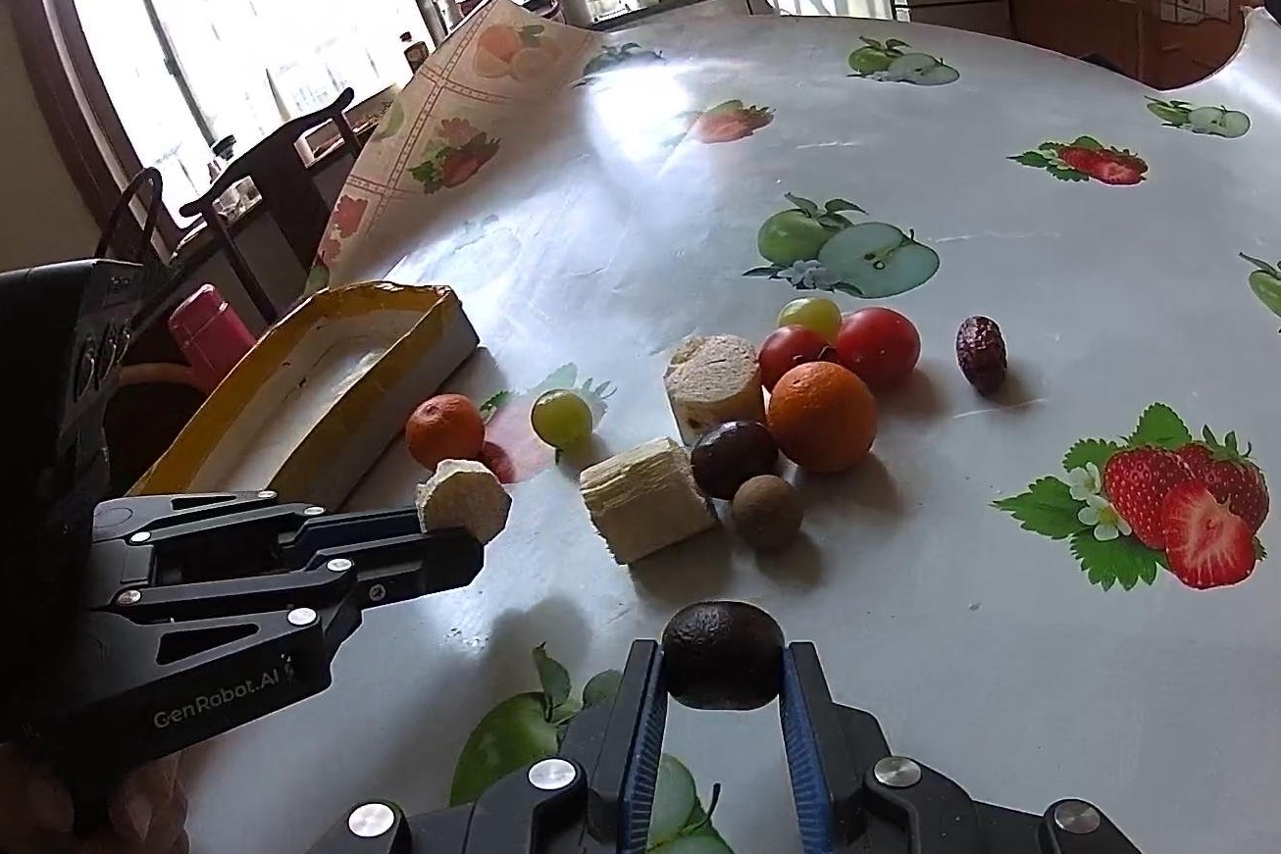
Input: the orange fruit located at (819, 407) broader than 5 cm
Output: no
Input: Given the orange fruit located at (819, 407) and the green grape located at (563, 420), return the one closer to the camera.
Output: orange fruit
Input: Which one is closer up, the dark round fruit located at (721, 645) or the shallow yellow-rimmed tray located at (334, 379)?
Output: dark round fruit
